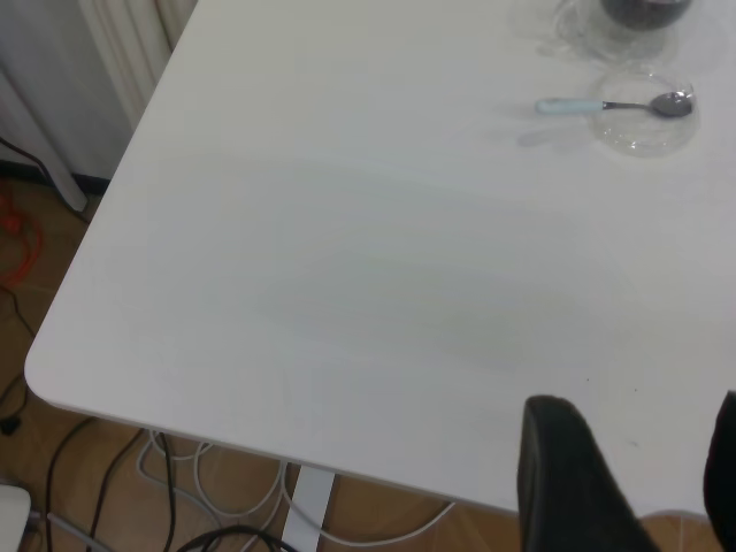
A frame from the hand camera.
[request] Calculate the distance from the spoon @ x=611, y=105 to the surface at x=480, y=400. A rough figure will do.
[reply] approximately 274mm
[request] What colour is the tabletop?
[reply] The tabletop is white.
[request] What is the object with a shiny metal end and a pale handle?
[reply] It is a spoon.
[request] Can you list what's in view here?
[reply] A table, a spoon, a clear round dish, a glass container with dark contents, cables, a curtain and dark gripper fingers.
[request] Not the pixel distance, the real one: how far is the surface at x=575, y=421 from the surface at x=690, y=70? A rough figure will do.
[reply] approximately 570mm
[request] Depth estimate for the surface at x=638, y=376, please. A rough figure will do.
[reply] approximately 485mm
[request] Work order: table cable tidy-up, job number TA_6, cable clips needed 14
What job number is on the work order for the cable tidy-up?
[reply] TA_6
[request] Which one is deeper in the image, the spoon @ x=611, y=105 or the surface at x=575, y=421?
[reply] the spoon @ x=611, y=105
